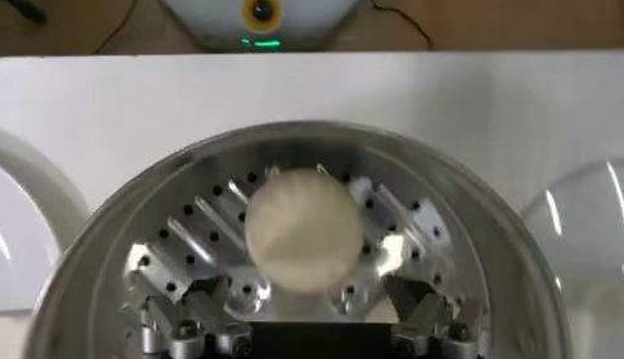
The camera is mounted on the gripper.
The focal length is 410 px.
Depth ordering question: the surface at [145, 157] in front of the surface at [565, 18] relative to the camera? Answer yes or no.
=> yes
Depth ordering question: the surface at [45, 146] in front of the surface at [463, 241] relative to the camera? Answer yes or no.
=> no
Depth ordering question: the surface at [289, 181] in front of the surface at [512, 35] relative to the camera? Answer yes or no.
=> yes
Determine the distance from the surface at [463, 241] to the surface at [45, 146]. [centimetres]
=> roughly 38.4 centimeters
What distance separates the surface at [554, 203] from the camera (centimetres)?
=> roughly 46.2 centimeters
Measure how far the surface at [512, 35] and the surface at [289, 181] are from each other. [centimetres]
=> roughly 119.2 centimeters
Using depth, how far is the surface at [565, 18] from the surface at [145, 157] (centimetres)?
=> roughly 128.9 centimeters
